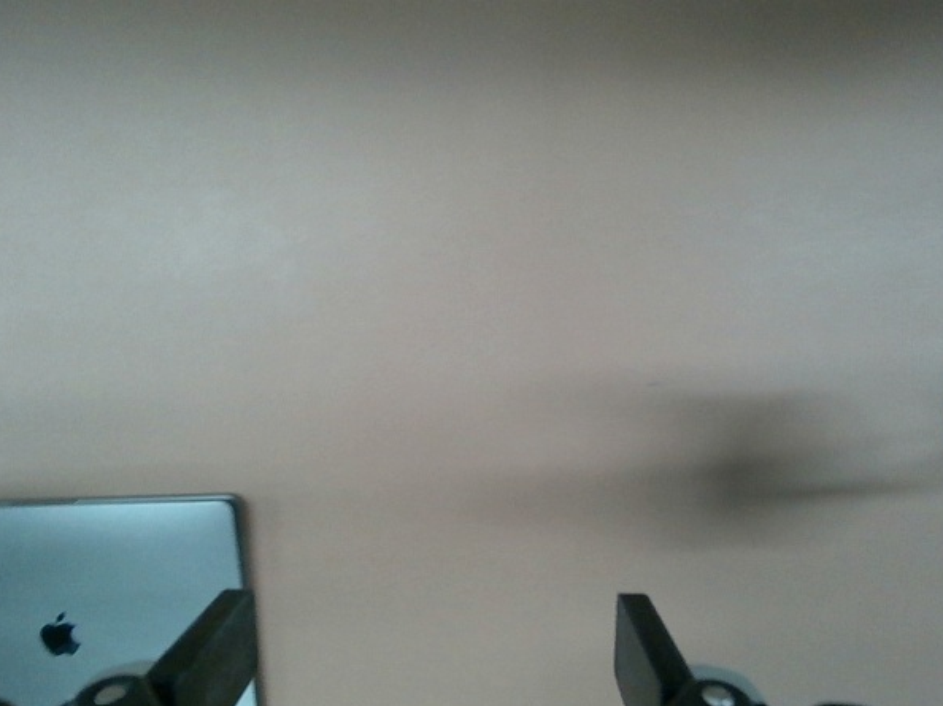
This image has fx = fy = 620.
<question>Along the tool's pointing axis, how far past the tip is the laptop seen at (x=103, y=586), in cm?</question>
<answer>Approximately 31 cm.</answer>
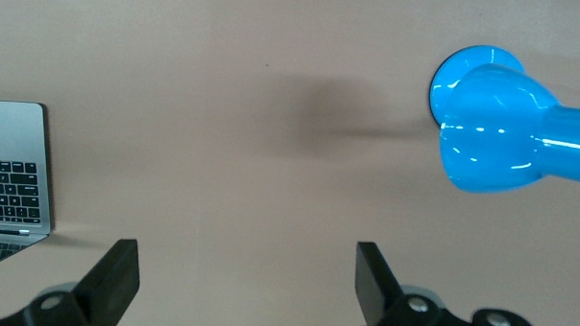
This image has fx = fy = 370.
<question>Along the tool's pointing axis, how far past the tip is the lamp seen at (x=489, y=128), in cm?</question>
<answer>Approximately 15 cm.</answer>
